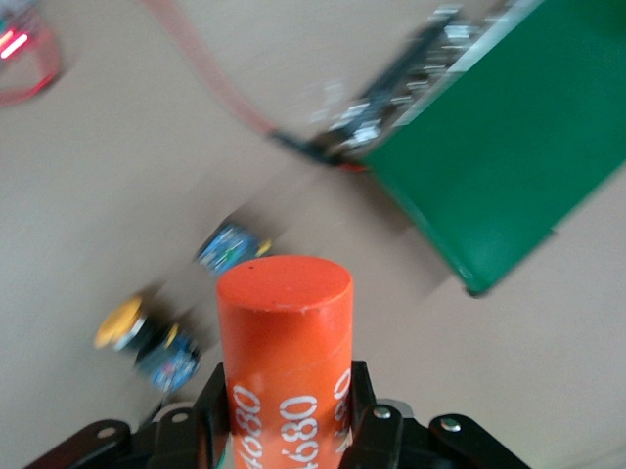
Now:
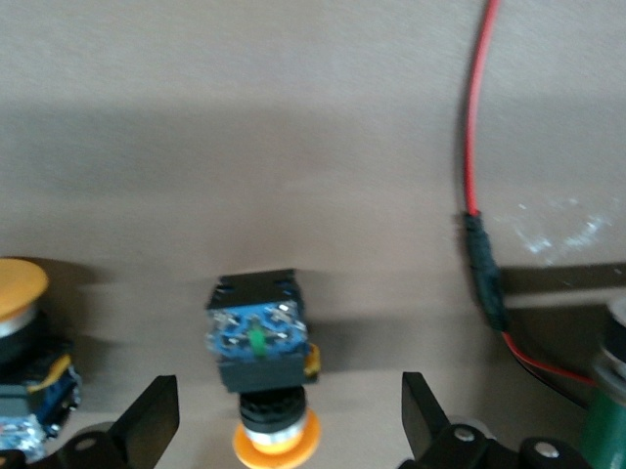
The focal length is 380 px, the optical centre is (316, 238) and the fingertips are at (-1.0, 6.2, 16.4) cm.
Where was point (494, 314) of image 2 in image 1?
[326, 163]
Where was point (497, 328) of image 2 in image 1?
[334, 167]
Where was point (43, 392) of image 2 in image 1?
[175, 345]
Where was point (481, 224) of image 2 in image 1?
[283, 129]
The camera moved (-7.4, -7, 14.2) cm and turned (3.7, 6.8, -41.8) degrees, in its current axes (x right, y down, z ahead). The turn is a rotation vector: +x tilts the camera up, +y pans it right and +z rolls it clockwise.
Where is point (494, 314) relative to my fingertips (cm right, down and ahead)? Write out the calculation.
In image 1: (326, 163)
Lens distortion: small
With the camera's turn undone = (326, 163) rotated by (-3.7, -6.8, 41.8) degrees = (323, 196)
Parallax in x = 323 - 494 = -171 px
Pixels from centre = 323 - 316 = 7 px
Depth = (focal length · move right - pixels from centre · move ahead) / parallax = (380 · (-7.4) - 7 · 14.2) / (-171) = (-2812 - 99.4) / (-171) = -2911.4 / (-171) = 17.0 cm
Right of the camera = (x - centre x) · depth / focal length = (494 - 316) · 17.0 / 380 = 8.0 cm
Down from the camera = (y - centre y) · depth / focal length = (314 - 238) · 17.0 / 380 = 3.4 cm
Offset = (right, down, depth) - fingertips = (8.0, 3.4, 17.0) - (-1.0, 6.2, 16.4) = (9.0, -2.8, 0.6) cm
Is that point where the fingertips would close? no
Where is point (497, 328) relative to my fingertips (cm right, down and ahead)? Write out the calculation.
In image 1: (334, 167)
Lens distortion: small
With the camera's turn undone = (334, 167) rotated by (-3.7, -6.8, 41.8) degrees = (326, 204)
Parallax in x = 326 - 497 = -171 px
Pixels from centre = 326 - 316 = 10 px
Depth = (focal length · move right - pixels from centre · move ahead) / parallax = (380 · (-7.4) - 10 · 14.2) / (-171) = (-2812 - 142) / (-171) = -2954 / (-171) = 17.3 cm
Right of the camera = (x - centre x) · depth / focal length = (497 - 316) · 17.3 / 380 = 8.2 cm
Down from the camera = (y - centre y) · depth / focal length = (328 - 238) · 17.3 / 380 = 4.1 cm
Offset = (right, down, depth) - fingertips = (8.2, 4.1, 17.3) - (-1.0, 6.2, 16.4) = (9.2, -2.1, 0.9) cm
Is that point where the fingertips would close? no
